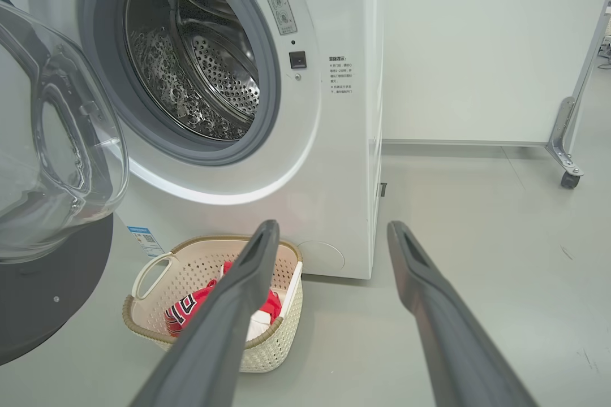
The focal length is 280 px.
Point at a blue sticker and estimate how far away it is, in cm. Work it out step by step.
Location: (145, 241)
Edge pixels: (136, 226), (157, 255)
Size in pixels = sqrt((157 - 136)^2 + (255 - 226)^2) = 36 px
Real size: about 8.2 cm
Distance from the camera = focal length * real size / size in pixels = 280 * 8.2 / 36 = 63.8 cm
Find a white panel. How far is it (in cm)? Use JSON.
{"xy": [469, 68], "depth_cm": 76.4}
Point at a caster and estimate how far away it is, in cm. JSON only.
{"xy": [569, 179], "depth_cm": 73.9}
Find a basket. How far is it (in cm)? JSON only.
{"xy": [209, 241], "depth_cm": 53.7}
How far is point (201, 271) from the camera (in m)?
0.561
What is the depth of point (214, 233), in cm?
54.8
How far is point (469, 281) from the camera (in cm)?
54.9
